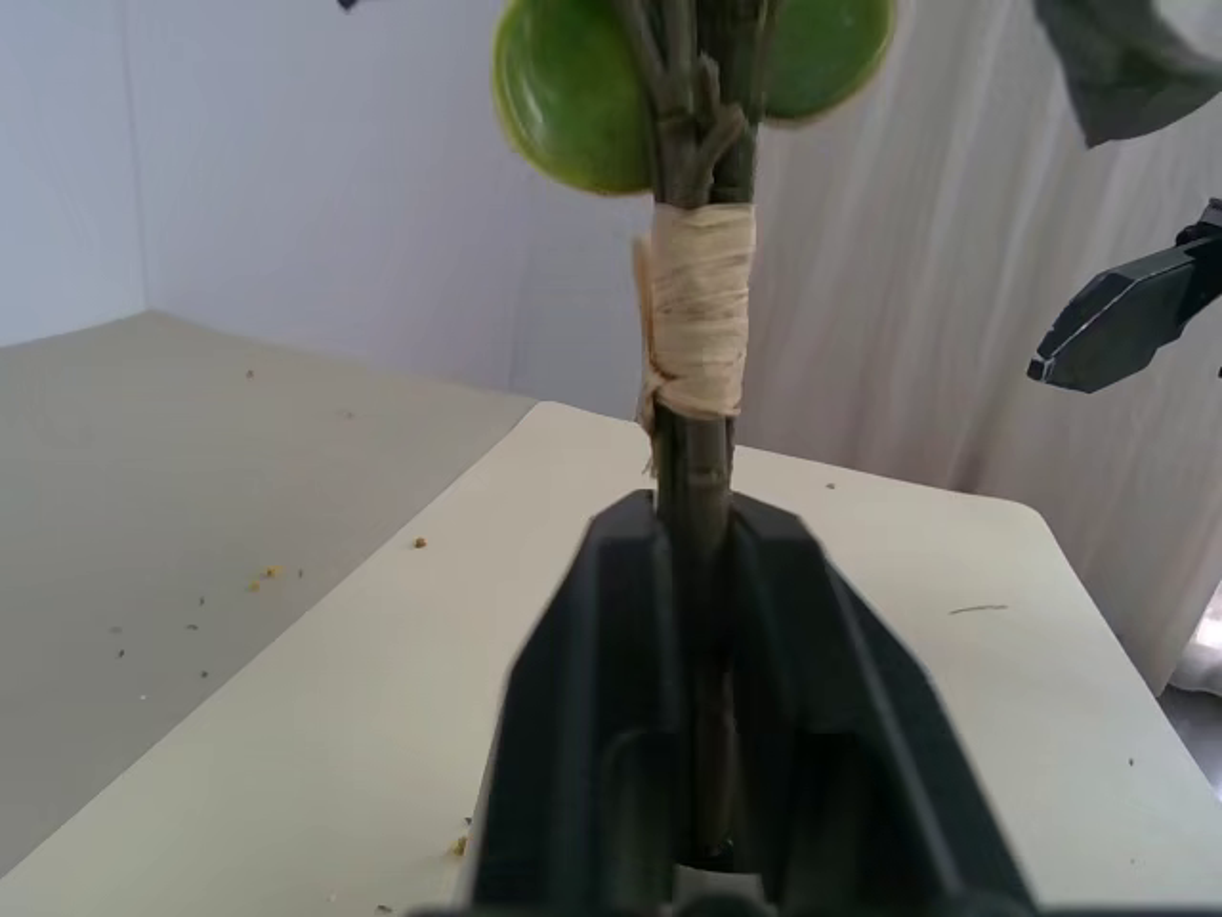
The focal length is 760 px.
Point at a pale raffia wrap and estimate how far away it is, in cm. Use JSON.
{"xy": [695, 318], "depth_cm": 8.4}
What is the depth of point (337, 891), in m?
0.226
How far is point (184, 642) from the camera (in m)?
0.318
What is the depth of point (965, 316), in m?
1.050
